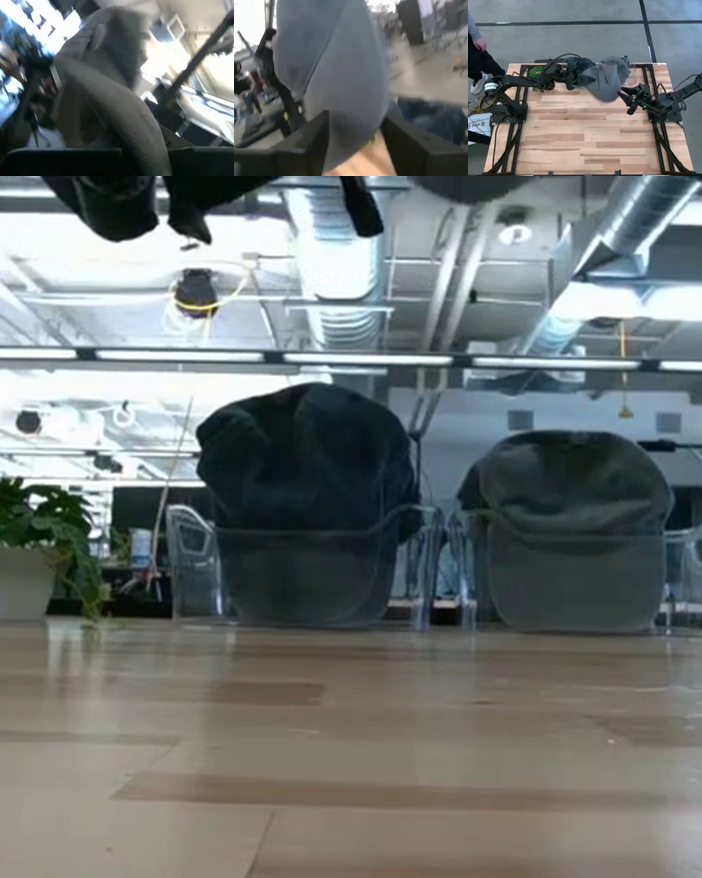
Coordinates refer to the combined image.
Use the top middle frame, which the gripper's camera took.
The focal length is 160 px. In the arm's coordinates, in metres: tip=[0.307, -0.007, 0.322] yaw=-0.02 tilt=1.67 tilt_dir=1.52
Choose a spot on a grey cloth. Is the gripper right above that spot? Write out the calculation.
Grey cloth: pixel (340, 83)
Going straight down, the gripper lands at: (357, 116)
Error right in the image ≈ -0.003 m
Error up in the image ≈ 0.001 m
Image right, in the arm's axes = (cos(yaw), sin(yaw)) = (cos(-0.02), sin(-0.02)) = (1.000, -0.020)
Image up, in the arm's axes = (-sin(yaw), cos(yaw)) = (0.020, 1.000)
Move = error right × image right + error up × image up = -0.003 × (1.000, -0.020) + 0.001 × (0.020, 1.000) = (-0.003, 0.001) m
New position = tip + move = (0.307, -0.007) + (-0.003, 0.001) = (0.304, -0.006) m
Distance to move = √((-0.003)² + 0.001²) = 0.003 m
Lined up (within 0.02 m)? 0.003 < 0.02, so yes
